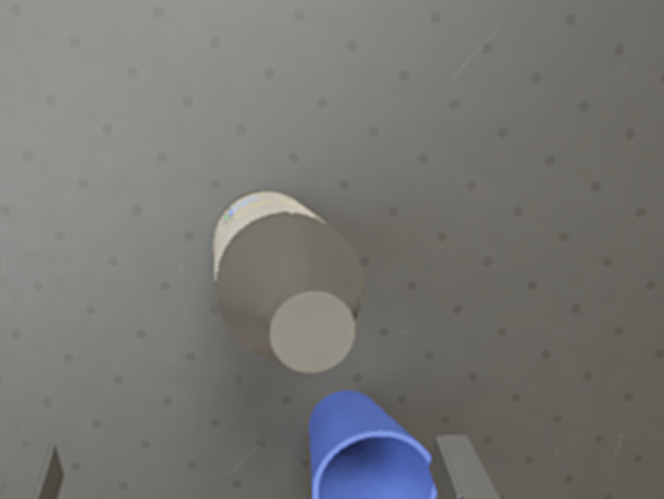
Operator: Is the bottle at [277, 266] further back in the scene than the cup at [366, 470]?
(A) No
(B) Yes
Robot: (A)
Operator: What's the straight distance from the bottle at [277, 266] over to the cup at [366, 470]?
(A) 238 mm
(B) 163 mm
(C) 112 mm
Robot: (A)
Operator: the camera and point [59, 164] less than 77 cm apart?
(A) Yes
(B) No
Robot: (A)
